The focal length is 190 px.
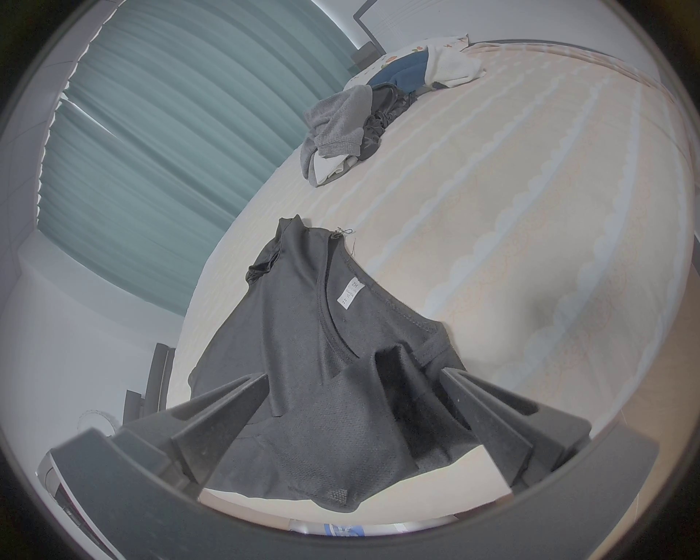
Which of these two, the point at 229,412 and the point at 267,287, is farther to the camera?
the point at 267,287

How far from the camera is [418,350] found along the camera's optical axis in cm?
12.3

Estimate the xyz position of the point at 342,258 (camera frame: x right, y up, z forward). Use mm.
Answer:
(-8, 26, 228)

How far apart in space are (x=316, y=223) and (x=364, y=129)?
0.215 m

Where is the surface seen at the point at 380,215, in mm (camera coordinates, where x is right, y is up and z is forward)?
(39, 80, 225)

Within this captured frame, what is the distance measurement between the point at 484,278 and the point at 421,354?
72 mm

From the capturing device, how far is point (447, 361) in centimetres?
10.9

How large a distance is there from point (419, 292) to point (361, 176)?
0.244 meters

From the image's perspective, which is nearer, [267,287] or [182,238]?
[267,287]

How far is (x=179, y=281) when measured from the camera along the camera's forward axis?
169.9cm

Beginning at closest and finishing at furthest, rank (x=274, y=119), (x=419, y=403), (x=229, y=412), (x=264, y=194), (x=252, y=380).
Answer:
(x=229, y=412) < (x=252, y=380) < (x=419, y=403) < (x=264, y=194) < (x=274, y=119)

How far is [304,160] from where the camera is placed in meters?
0.418

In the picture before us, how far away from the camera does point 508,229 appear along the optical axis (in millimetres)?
120

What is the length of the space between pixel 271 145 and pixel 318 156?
1.271m

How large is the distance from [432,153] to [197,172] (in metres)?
1.751

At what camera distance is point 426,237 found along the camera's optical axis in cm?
16.9

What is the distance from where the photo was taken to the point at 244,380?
0.076m

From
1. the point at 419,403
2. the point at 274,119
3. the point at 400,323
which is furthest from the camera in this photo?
the point at 274,119

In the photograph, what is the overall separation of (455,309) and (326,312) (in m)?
0.126

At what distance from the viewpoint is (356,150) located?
0.302 meters

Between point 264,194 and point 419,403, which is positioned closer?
point 419,403

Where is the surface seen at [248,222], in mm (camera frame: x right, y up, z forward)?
(-469, 269, 794)

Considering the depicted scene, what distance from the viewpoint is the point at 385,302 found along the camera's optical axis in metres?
0.167
